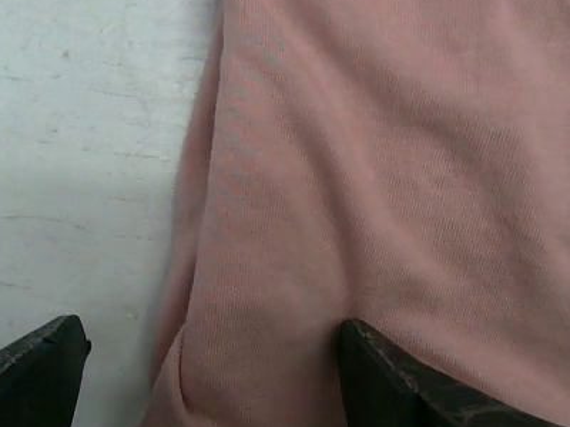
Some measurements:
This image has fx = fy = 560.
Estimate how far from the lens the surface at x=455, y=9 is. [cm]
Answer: 14.6 centimeters.
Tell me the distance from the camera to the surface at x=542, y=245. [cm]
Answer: 14.8 centimeters.
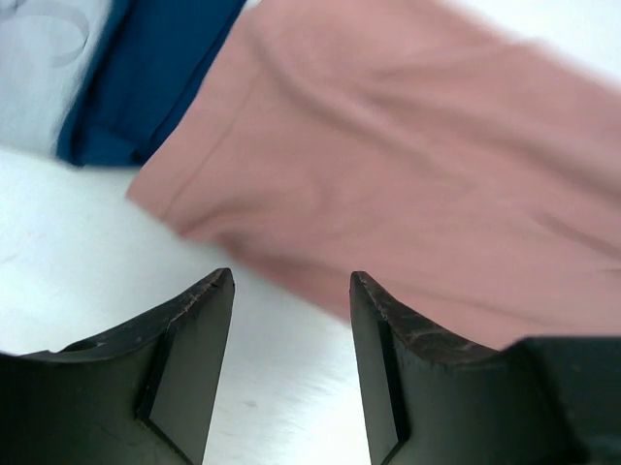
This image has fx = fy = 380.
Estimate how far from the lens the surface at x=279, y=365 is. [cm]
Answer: 22.3 centimeters.
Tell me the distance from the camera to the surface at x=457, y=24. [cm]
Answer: 22.7 centimeters.
